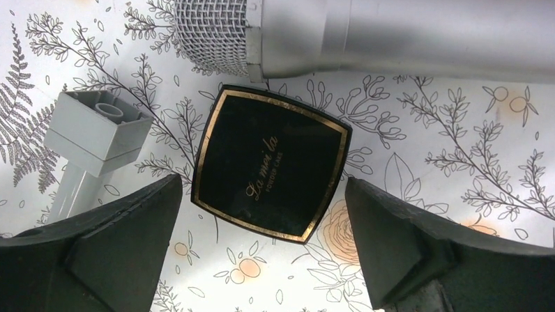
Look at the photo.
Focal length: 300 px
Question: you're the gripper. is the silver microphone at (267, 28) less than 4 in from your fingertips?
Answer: Yep.

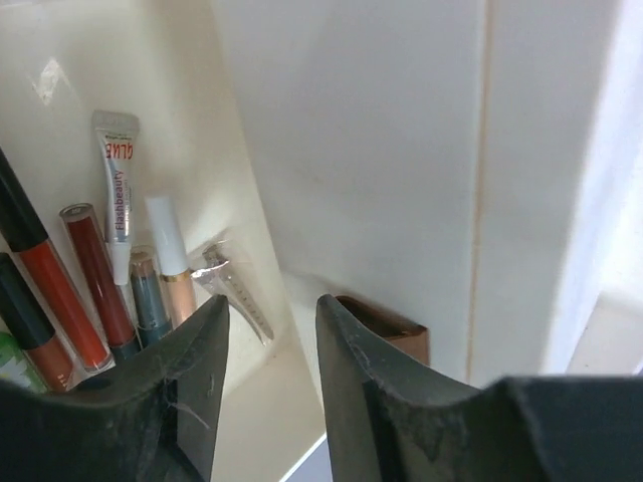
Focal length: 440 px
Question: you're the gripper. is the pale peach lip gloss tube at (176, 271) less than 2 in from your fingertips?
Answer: Nope.

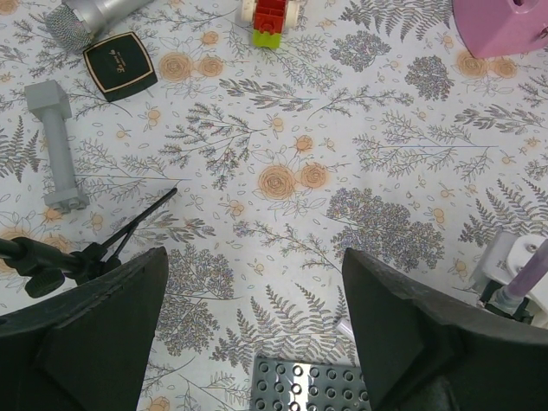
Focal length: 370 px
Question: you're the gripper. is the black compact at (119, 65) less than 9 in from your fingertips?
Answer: Nope.

